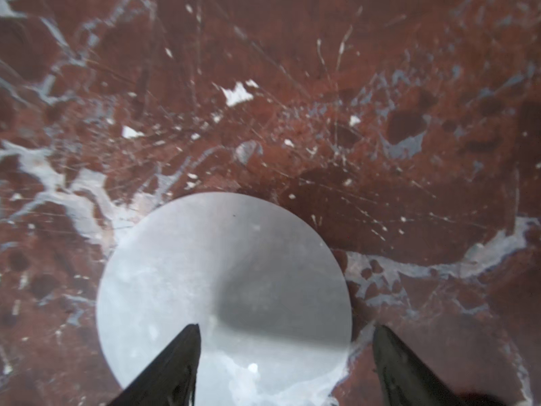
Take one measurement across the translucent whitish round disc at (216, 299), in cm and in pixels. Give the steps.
Real size: about 12.1 cm
Edge pixels: (97, 299), (349, 299)
Size in pixels = 349 - 97 = 252 px
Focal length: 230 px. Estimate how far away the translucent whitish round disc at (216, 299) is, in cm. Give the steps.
Depth = focal length * real size / size in pixels = 230 * 12.1 / 252 = 11.0 cm
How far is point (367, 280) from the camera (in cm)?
10.7
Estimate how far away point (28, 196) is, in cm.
10.5
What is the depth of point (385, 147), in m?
0.101
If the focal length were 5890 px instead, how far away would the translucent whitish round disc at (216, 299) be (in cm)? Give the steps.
Depth = focal length * real size / size in pixels = 5890 * 12.1 / 252 = 282.8 cm
